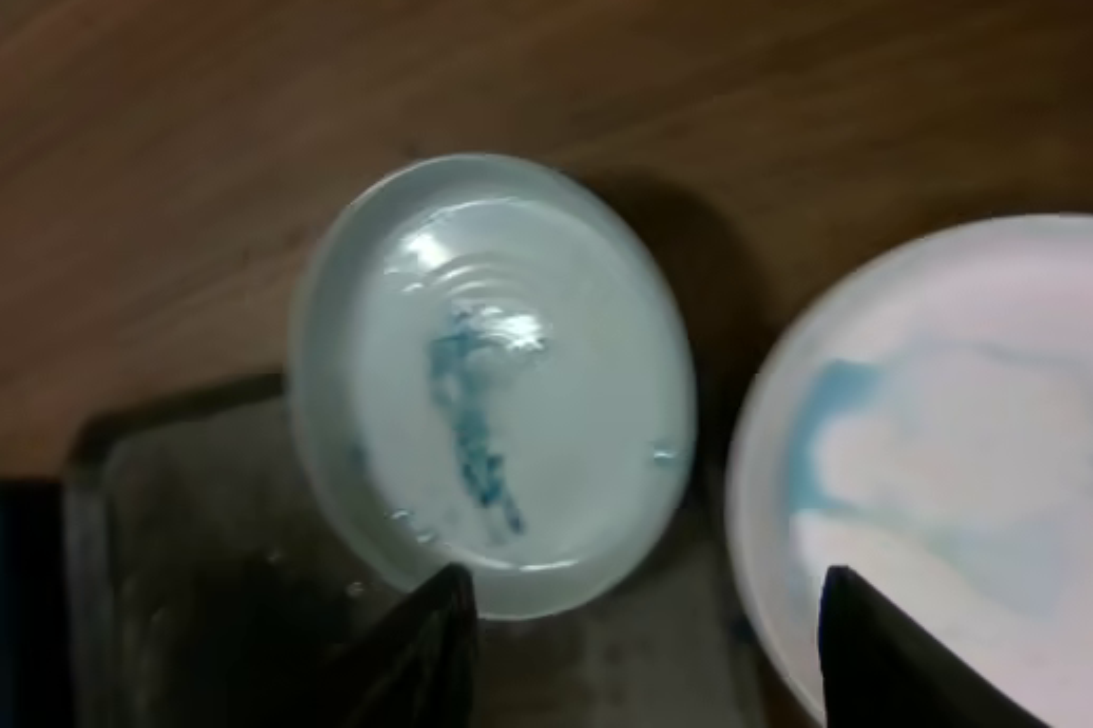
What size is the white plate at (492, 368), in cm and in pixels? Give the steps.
Real size ≈ 18.8 cm
Edge pixels: (492, 157), (492, 617)
Size in the image = 617 - 157 = 460 px
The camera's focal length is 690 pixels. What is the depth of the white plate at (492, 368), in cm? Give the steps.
Depth = focal length · real size / size in the image = 690 · 18.8 / 460 = 28.2 cm
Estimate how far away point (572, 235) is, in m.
0.27
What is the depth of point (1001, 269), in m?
0.22
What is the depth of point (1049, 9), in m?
0.23
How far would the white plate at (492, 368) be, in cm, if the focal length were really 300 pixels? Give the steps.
Depth = focal length · real size / size in the image = 300 · 18.8 / 460 = 12.3 cm
